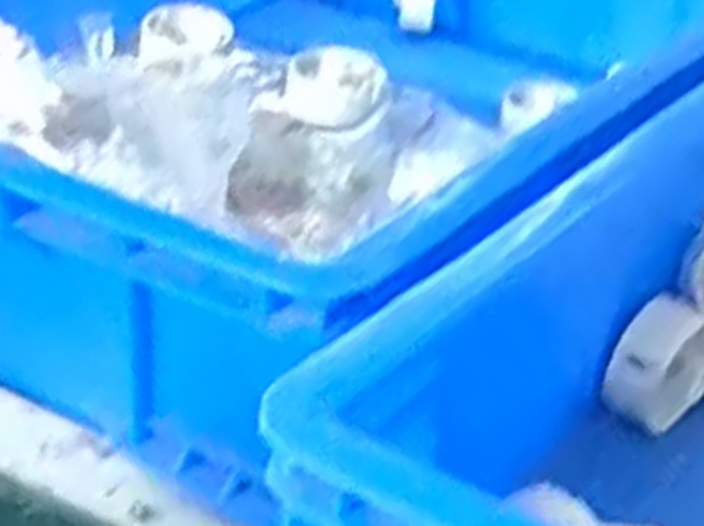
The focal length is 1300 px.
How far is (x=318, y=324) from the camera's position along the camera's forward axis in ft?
1.482

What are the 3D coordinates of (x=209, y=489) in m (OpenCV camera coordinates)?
(-0.057, 0.090, 0.514)

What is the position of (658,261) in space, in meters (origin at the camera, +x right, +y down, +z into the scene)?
(0.134, -0.001, 0.589)

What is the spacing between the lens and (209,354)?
0.494 m

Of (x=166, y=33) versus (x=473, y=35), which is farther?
(x=473, y=35)

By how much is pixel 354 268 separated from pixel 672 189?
20.5 centimetres

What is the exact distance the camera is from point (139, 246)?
18.82 inches

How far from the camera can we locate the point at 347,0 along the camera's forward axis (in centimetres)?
99.2

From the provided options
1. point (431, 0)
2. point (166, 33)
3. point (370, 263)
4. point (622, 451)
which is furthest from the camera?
point (431, 0)

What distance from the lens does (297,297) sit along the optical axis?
17.64 inches

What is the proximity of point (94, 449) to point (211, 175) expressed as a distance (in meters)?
0.129

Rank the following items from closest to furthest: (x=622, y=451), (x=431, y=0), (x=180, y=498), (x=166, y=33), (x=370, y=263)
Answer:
(x=370, y=263), (x=180, y=498), (x=622, y=451), (x=166, y=33), (x=431, y=0)

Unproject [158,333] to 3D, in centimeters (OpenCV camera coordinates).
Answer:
(-7.6, 2.7, 50.7)

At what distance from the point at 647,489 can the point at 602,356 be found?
0.058 metres

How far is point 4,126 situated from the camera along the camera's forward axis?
1.775 ft

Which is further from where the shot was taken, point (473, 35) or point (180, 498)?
point (473, 35)

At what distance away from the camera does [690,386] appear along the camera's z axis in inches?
22.80

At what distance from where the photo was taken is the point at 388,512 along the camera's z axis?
35.0 centimetres

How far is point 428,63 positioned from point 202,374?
0.536 meters

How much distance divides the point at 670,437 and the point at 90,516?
25.3cm

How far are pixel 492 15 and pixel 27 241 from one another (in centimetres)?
53.7

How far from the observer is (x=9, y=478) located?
20.52 inches

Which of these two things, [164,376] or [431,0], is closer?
[164,376]
